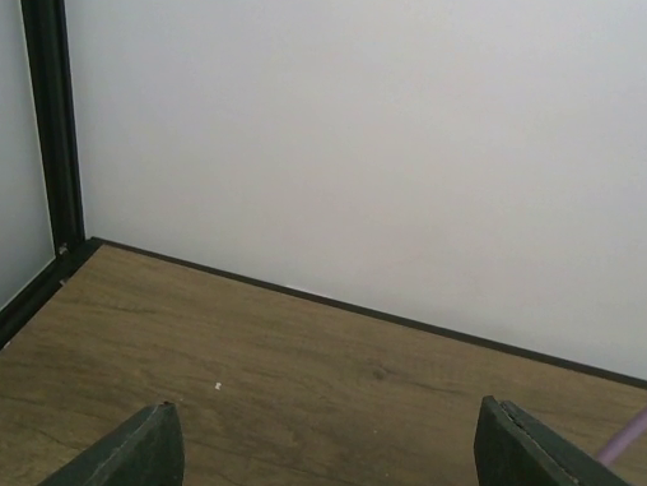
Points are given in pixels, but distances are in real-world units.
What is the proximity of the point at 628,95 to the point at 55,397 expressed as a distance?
0.61m

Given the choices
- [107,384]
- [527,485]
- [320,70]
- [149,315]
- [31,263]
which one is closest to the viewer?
[527,485]

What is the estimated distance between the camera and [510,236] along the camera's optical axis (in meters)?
0.58

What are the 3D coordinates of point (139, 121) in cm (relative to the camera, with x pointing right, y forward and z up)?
(-21.3, 57.8, 14.0)

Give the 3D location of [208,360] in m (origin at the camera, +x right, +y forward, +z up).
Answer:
(-0.122, 0.529, -0.125)

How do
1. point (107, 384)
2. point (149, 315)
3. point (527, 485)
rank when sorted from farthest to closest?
1. point (149, 315)
2. point (107, 384)
3. point (527, 485)

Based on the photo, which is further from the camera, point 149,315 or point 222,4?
point 149,315

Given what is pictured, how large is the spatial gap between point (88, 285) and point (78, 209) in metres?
0.12

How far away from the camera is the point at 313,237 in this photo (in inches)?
24.65

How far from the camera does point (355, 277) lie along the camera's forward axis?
25.51 inches

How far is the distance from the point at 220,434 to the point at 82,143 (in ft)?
1.27

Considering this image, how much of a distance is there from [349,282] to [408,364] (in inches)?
5.23

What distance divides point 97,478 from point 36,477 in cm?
42.1

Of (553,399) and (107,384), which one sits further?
(553,399)

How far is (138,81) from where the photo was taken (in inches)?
21.71

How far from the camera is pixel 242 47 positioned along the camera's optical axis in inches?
20.24

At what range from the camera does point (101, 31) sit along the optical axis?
0.53 metres

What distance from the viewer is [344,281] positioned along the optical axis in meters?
0.66

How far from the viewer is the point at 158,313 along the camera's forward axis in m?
0.57

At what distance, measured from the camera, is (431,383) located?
0.56 m

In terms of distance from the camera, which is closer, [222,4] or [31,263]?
[222,4]

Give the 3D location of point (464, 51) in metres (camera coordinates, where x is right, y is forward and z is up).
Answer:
(0.136, 0.482, 0.185)

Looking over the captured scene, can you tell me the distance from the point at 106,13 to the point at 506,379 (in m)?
0.60
